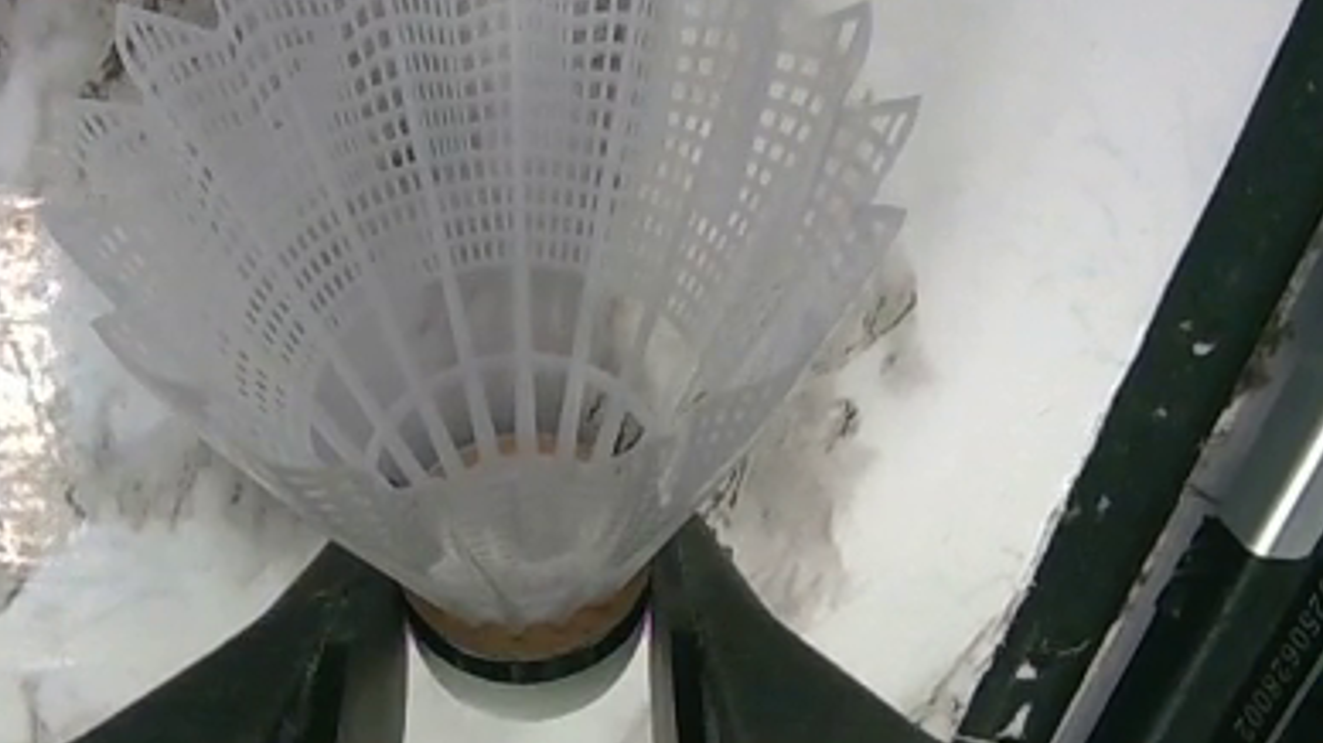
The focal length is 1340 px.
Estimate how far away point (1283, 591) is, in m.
0.197
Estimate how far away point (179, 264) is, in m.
0.129
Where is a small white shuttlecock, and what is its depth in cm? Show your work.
Location: (479, 236)
Opposite edges: (215, 14), (772, 406)
Size in pixels = sqrt((772 - 215)**2 + (406 - 14)**2) = 681 px
Actual size ~ 7.2 cm
Depth = focal length * actual size / size in pixels = 1340 * 7.2 / 681 = 14.2 cm
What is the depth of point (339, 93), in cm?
12.4
